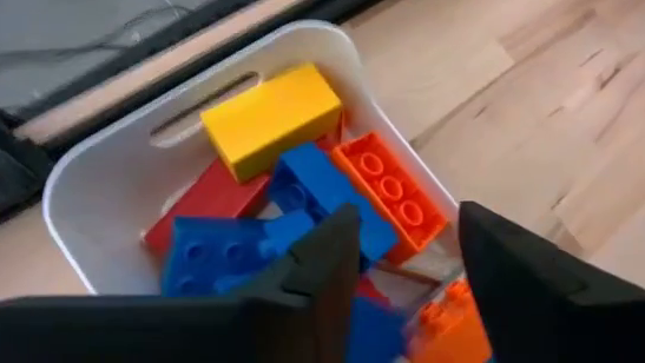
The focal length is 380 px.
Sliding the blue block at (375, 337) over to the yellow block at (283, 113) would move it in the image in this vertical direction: up.
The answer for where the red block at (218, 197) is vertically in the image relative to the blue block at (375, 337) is up.
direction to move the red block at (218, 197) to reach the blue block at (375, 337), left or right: right
